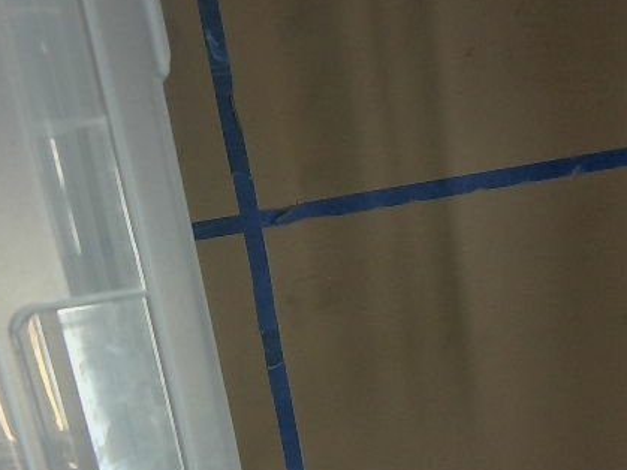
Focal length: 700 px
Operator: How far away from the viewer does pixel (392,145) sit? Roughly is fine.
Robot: 36 cm
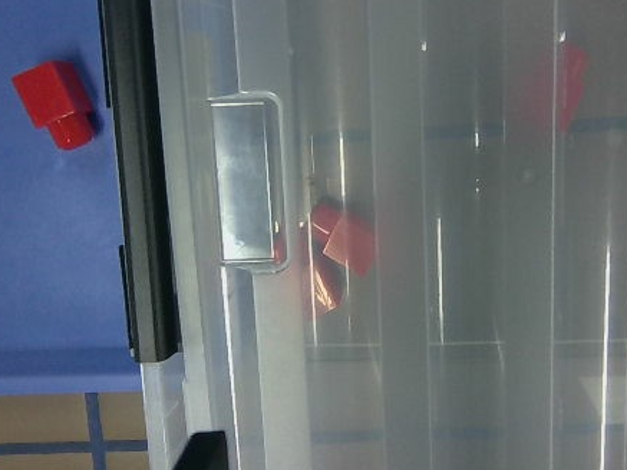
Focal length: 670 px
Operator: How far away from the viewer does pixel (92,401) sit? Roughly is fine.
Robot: 54 cm
